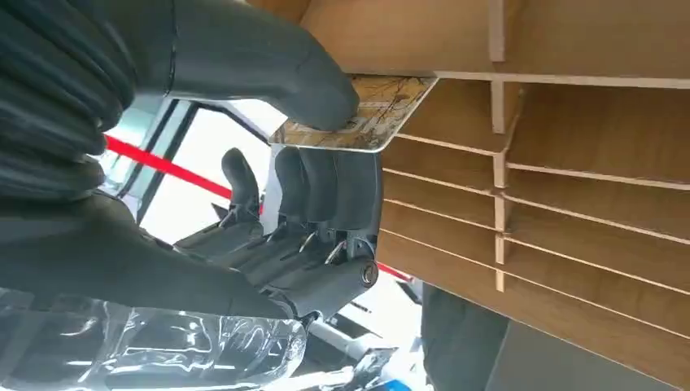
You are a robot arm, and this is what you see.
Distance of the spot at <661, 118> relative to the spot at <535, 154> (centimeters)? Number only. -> 3.6
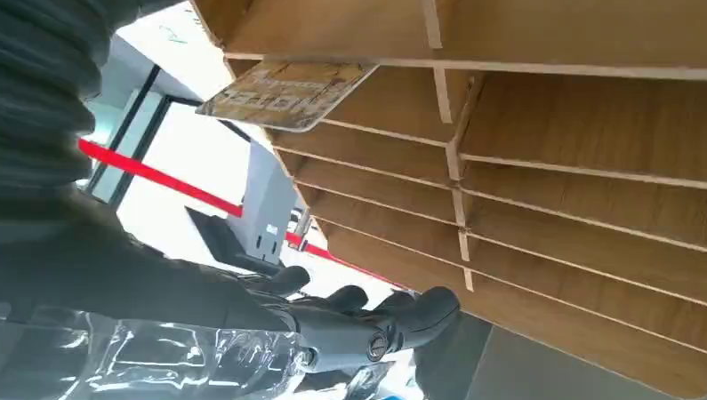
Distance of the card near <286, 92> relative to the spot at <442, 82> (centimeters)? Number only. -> 4.9
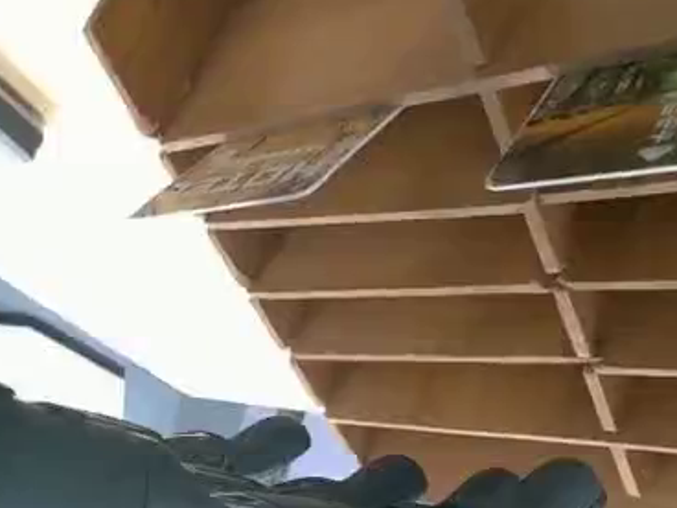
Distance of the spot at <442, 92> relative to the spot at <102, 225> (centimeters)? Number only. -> 36.1
